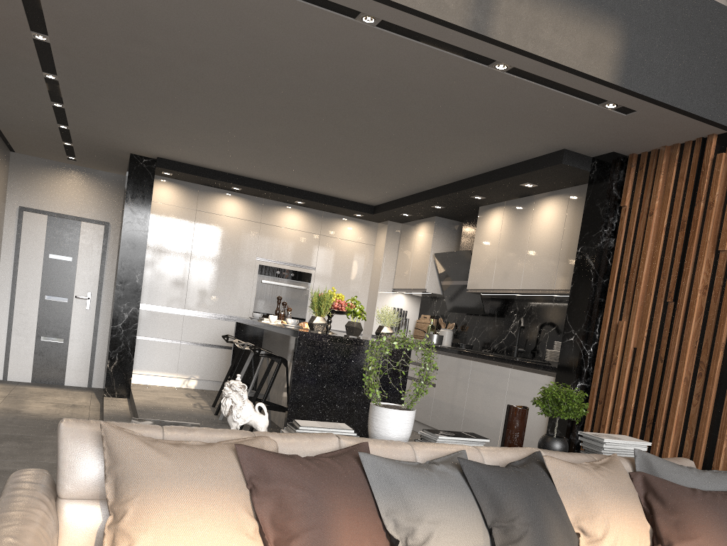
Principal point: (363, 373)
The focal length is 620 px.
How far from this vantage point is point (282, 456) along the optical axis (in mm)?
2049

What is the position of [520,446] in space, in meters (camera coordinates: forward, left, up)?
(3.12, -0.79, -0.36)

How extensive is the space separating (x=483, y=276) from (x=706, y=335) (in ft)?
8.31

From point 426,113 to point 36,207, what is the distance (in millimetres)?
5411

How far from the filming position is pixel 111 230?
301 inches

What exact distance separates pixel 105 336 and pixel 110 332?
1135 millimetres

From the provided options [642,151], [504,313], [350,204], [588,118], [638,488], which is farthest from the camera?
[350,204]

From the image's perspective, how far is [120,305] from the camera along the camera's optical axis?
21.3 feet

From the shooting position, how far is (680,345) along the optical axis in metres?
3.73

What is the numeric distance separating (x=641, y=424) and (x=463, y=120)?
2250 mm

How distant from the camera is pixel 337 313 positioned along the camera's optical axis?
487 cm

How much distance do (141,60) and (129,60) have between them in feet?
0.27

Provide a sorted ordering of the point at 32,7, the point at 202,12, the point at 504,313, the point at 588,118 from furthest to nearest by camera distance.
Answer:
the point at 504,313, the point at 588,118, the point at 32,7, the point at 202,12

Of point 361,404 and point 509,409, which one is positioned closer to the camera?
point 509,409

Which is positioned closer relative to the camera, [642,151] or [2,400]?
[642,151]

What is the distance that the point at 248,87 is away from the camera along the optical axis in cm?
397

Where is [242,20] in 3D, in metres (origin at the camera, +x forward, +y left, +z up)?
(3.05, 0.59, 1.73)

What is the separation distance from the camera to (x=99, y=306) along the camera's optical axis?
303 inches

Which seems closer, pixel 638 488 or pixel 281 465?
pixel 281 465

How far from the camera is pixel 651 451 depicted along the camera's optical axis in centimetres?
381

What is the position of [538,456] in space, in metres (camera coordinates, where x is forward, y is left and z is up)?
(2.68, -0.75, -0.35)

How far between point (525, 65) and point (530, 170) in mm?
1571

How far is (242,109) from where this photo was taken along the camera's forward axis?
442 cm
